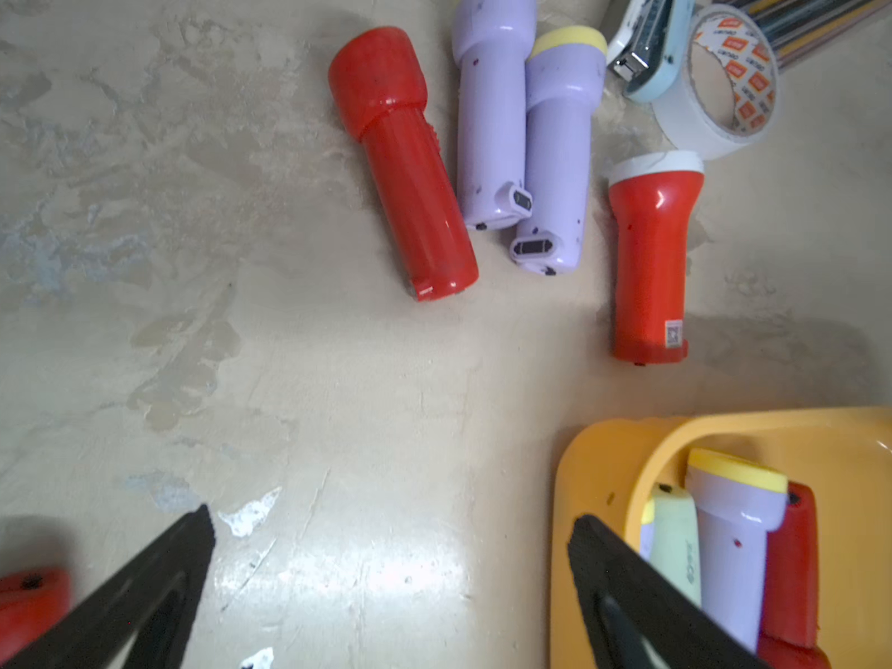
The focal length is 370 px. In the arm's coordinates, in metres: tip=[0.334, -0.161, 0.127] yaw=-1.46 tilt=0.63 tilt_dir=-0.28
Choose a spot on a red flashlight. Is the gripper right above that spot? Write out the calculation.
Red flashlight: at (402, 169)
Spot straight below the gripper: (342, 447)
Error right in the image ≈ 0.025 m
Error up in the image ≈ 0.132 m
Image right, in the arm's axes = (cos(yaw), sin(yaw)) = (cos(-1.46), sin(-1.46)) = (0.111, -0.994)
Image up, in the arm's axes = (-sin(yaw), cos(yaw)) = (0.994, 0.111)
Move = error right × image right + error up × image up = 0.025 × (0.111, -0.994) + 0.132 × (0.994, 0.111) = (0.134, -0.010) m
Goal = tip + move = (0.334, -0.161) + (0.134, -0.010) = (0.468, -0.171) m
Length of the move = √(0.134² + (-0.010)²) = 0.134 m
Lined up (within 0.02 m)? 0.134 ≥ 0.02, so no
